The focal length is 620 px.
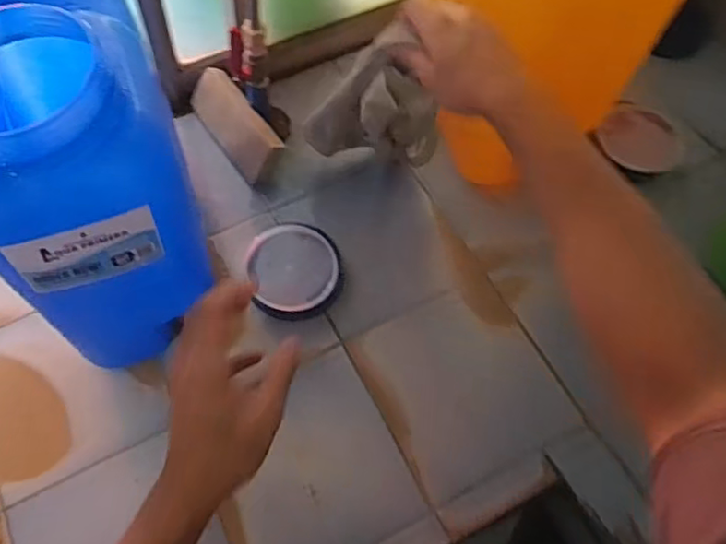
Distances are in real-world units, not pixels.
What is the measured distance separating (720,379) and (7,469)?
0.65m

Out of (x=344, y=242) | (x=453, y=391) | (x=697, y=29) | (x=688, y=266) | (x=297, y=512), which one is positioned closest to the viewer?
(x=688, y=266)

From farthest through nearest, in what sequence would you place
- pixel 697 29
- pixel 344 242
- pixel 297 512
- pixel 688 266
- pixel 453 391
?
pixel 697 29, pixel 344 242, pixel 453 391, pixel 297 512, pixel 688 266

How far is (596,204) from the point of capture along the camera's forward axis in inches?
17.01

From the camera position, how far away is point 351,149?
83.6cm

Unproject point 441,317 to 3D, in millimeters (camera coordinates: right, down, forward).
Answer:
(88, 51, 750)

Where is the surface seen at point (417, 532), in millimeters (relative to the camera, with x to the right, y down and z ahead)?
(50, 259, 658)

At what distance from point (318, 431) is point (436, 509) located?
142mm

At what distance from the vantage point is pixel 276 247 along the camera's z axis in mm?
741

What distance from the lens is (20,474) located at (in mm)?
634

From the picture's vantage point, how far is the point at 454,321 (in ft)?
2.46

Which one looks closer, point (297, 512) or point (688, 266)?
point (688, 266)

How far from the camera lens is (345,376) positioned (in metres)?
0.71

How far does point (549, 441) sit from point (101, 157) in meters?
0.56

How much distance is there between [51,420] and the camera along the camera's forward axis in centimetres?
66.0

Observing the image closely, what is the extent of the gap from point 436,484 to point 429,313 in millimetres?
187

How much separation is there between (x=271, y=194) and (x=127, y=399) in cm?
32.1

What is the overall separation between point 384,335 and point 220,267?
0.22 metres

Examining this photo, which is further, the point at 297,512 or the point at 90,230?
the point at 297,512

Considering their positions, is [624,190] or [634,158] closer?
[624,190]

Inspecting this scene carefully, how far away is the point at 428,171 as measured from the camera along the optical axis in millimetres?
901

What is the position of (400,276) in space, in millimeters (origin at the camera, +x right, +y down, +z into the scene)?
(43, 2, 774)

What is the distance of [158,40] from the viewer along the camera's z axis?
75.2 centimetres
